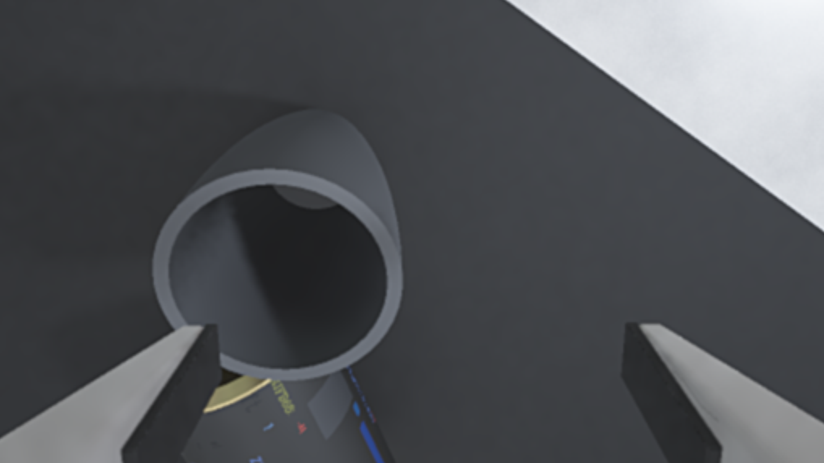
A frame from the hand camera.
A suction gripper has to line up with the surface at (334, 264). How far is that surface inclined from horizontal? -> approximately 81 deg
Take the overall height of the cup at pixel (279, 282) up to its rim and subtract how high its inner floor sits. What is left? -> approximately 0.087 meters
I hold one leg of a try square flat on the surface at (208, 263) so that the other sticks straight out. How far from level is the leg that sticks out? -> approximately 4 deg
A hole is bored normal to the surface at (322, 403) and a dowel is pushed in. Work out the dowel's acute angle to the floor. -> approximately 34 deg
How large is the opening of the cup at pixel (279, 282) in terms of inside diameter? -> approximately 0.061 meters
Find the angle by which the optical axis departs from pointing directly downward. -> approximately 28 deg
